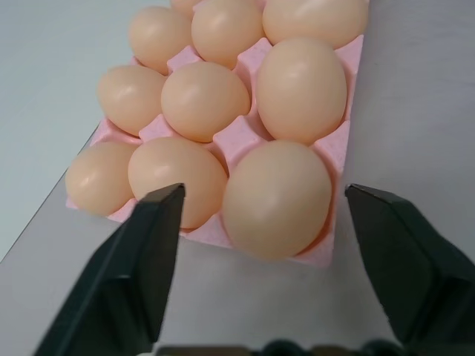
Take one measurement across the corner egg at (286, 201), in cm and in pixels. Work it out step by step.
Physical span ≈ 3.7 cm
Endpoints: (226, 189), (328, 210)
Apparent span = √((328 - 226)² + (210 - 189)²) = 104 px
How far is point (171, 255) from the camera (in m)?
0.088
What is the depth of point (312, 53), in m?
0.117
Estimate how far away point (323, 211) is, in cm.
10.0
